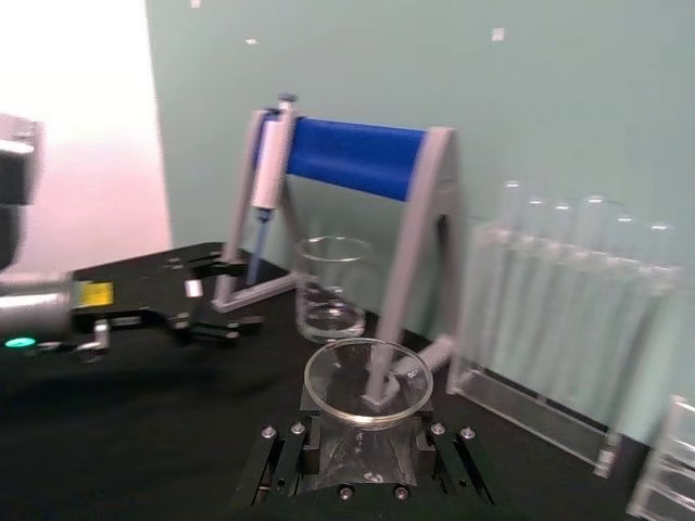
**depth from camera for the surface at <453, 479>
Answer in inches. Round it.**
I'd estimate 5 in.

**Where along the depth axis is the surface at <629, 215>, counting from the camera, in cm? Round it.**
Maybe 37 cm.

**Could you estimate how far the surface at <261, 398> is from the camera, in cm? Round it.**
The surface at <261, 398> sits about 44 cm away.

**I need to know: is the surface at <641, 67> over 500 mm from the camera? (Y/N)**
N

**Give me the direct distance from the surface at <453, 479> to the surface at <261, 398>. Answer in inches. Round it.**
Approximately 14 in.

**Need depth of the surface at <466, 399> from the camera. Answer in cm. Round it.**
Approximately 45 cm.

